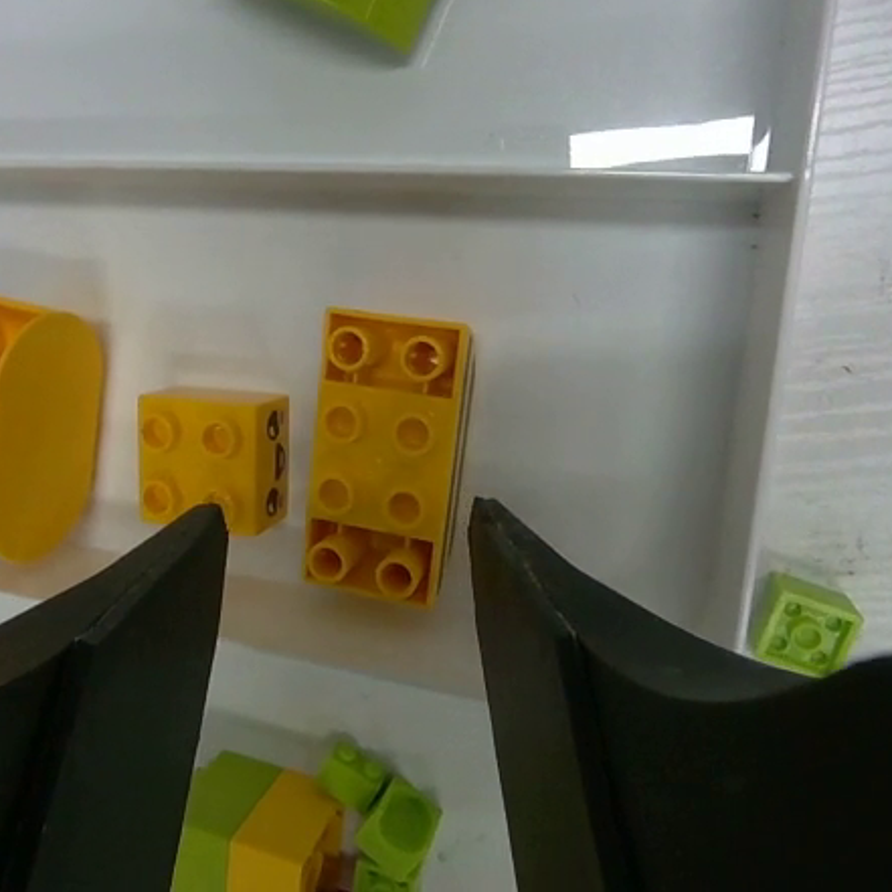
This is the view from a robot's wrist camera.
Input: Using only one horizontal arrow key, which one, left or right, walks a crosshair from the lime green brick at (395, 836) onto the green lego at (808, 623)?
Output: right
Input: If I poke the left side of the green lego at (808, 623), as seen in the image, does it move closer to the lime green brick at (395, 836)?
Output: no
